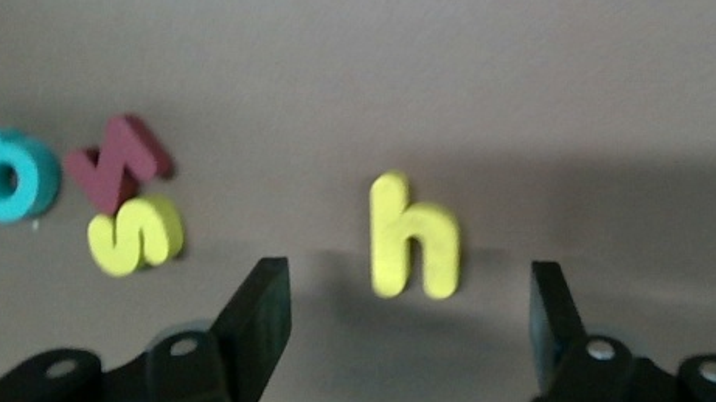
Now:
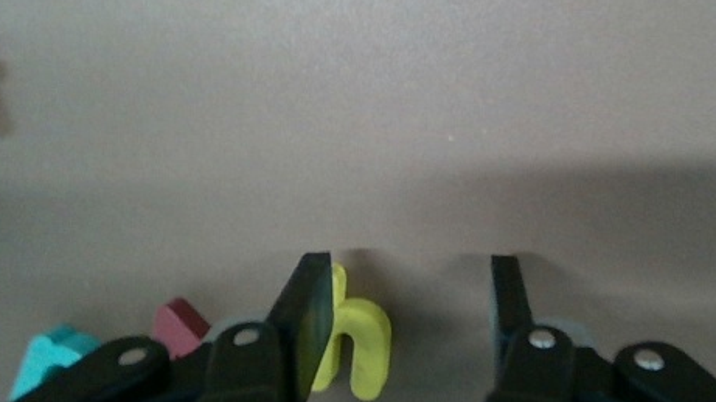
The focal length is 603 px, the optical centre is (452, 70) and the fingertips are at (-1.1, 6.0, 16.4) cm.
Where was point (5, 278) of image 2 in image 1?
out of view
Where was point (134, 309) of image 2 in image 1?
[86, 121]
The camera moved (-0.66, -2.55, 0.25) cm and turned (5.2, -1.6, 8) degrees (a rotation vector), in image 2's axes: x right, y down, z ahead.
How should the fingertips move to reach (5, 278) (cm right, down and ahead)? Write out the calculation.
In image 1: out of view, so can't triangulate
Estimated depth ≈ 18.8 cm
Right of the camera ≈ -14.1 cm
Down from the camera ≈ 6.6 cm
From the fingertips = (right, down, depth) - fingertips = (-14.1, 6.6, 18.8) - (-1.1, 6.0, 16.4) = (-13.0, 0.6, 2.4) cm
Between the fingers? no
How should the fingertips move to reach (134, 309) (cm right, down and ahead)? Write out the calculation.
In image 1: (86, 121)
Lens distortion: small
Without the rotation = (86, 121) rotated by (-5.2, 1.6, -8) degrees = (118, 225)
Disparity in y = 225 - 309 = -84 px
Pixels from centre = 225 - 70 = 155 px
Depth = (focal length * move down - pixels from centre * move ahead) / disparity = (603 * (-2.55) - 155 * 0.25) / (-84) = (-1537.65 - 38.75) / (-84) = -1576.4 / (-84) = 18.8 cm
Right of the camera ≈ -10.1 cm
Down from the camera ≈ 7.5 cm
From the fingertips = (right, down, depth) - fingertips = (-10.1, 7.5, 18.8) - (-1.1, 6.0, 16.4) = (-9.0, 1.5, 2.4) cm
Between the fingers? no
